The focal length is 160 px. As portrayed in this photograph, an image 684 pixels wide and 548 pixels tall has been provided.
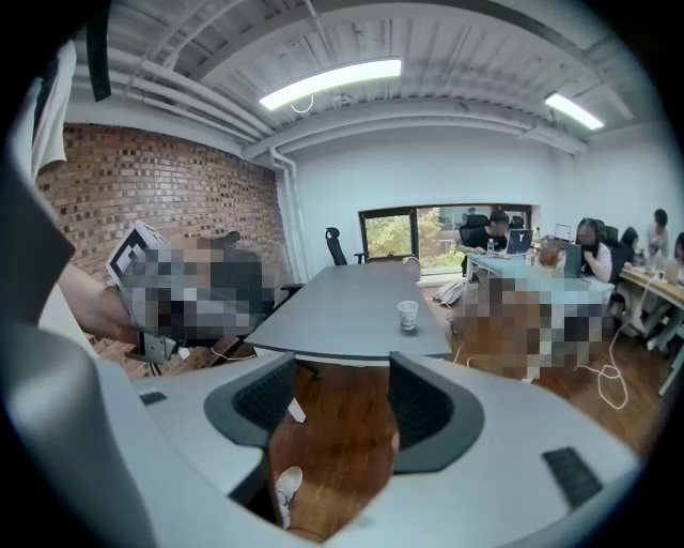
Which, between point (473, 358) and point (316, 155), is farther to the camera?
point (316, 155)

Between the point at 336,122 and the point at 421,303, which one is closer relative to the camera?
the point at 421,303

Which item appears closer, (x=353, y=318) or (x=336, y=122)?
(x=353, y=318)

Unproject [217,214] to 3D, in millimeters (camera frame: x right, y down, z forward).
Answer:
(-1350, -619, 1431)

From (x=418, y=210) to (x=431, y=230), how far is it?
0.403 metres

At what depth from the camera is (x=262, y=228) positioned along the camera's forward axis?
85.07 inches

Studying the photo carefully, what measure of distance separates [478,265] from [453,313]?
0.621m

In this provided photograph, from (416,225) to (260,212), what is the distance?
2410mm

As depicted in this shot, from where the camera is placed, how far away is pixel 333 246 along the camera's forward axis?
1.956m

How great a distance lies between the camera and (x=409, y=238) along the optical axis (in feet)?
8.353

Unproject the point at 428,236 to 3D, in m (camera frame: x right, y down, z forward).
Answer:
(1.425, -0.604, 2.491)

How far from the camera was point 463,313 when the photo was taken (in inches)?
62.66

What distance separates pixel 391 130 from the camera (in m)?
1.928

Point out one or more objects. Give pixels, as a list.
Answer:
- shoe (285, 487)

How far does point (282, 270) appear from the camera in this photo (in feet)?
8.546

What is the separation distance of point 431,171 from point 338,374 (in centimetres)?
285.6

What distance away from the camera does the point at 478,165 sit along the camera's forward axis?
184.9cm

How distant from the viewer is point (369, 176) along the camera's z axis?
7.246 ft
